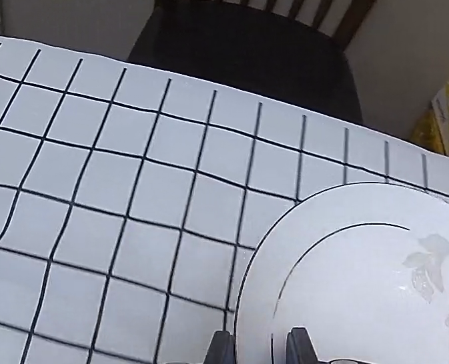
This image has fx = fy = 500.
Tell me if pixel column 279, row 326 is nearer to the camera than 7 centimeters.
no
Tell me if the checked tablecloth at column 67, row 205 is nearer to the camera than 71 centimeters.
yes
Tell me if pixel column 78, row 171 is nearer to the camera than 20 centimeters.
no
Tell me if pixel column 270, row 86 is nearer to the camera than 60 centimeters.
no
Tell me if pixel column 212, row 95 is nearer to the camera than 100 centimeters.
yes
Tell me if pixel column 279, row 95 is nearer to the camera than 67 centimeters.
no
